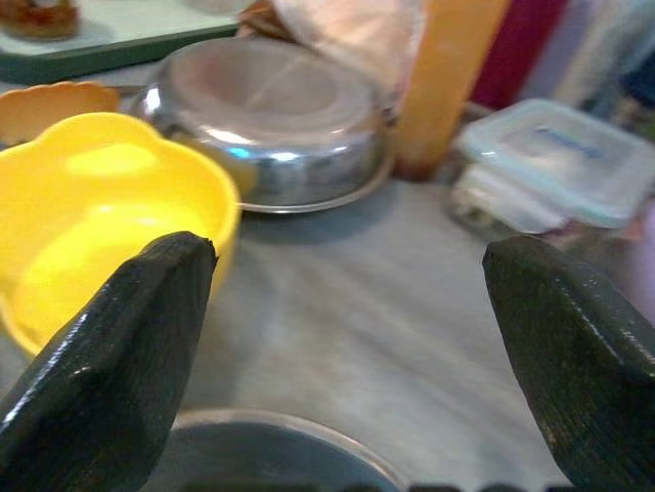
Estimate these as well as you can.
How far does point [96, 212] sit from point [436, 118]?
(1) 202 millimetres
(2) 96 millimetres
(1)
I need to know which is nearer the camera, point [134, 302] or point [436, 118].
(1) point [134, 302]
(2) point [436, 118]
(1)
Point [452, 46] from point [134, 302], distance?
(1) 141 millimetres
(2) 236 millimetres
(2)
